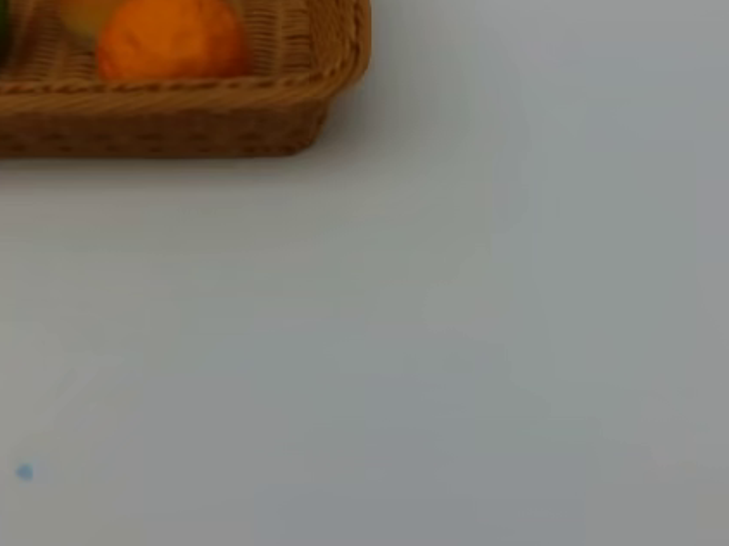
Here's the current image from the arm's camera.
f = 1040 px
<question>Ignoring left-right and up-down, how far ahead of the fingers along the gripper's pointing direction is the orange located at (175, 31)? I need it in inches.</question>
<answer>about 15.7 inches</answer>
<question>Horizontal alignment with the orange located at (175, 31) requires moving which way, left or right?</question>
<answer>left</answer>
